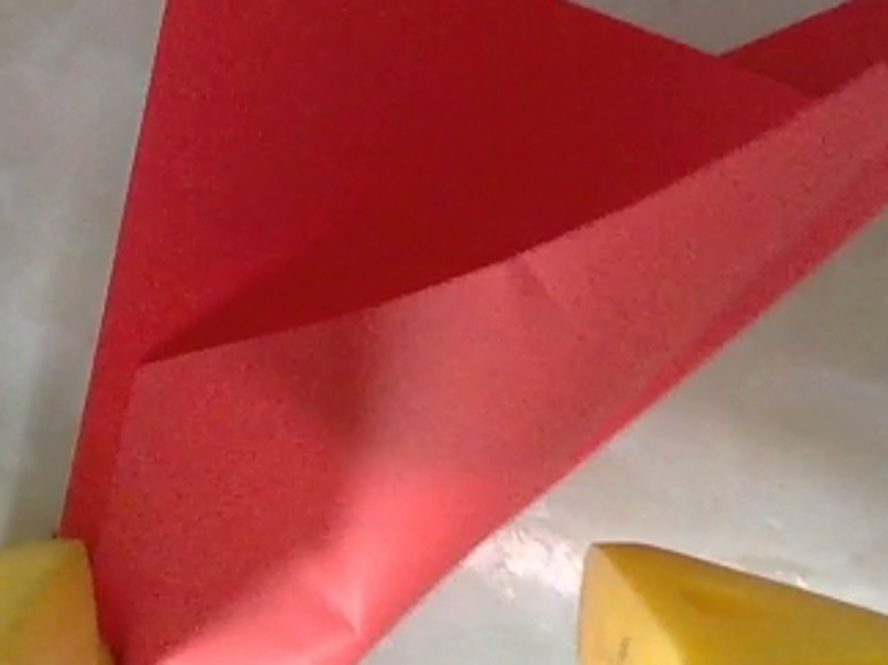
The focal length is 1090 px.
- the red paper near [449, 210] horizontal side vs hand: right
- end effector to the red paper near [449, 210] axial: 3.4 centimetres
